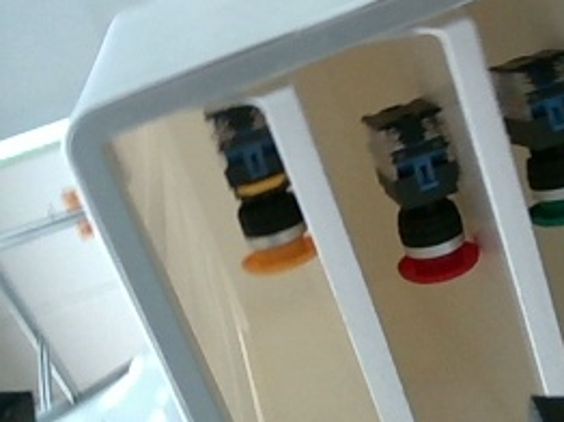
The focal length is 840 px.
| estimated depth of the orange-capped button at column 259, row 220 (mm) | 366 |
